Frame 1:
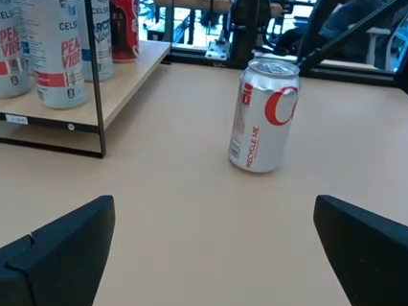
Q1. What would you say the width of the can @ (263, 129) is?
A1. 2.6 in.

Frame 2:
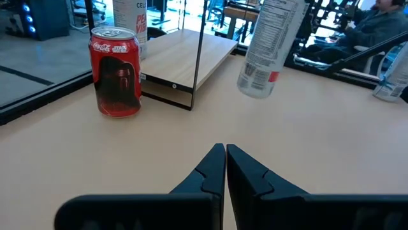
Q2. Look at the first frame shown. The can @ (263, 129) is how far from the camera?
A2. 13.9 in.

